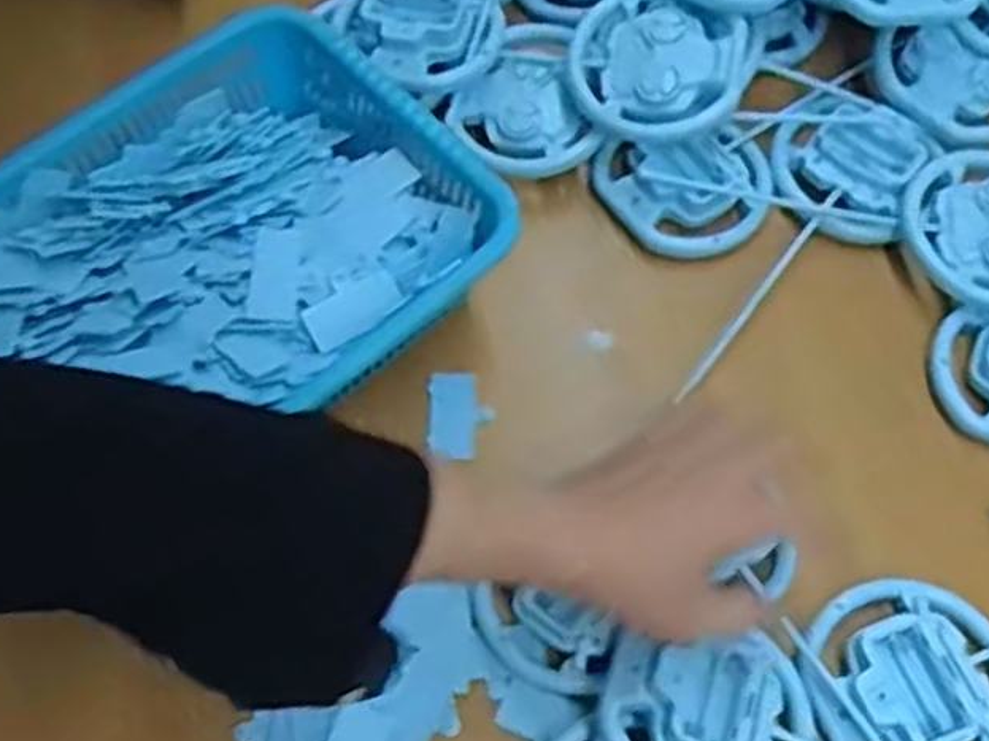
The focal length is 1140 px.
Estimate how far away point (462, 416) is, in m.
0.624
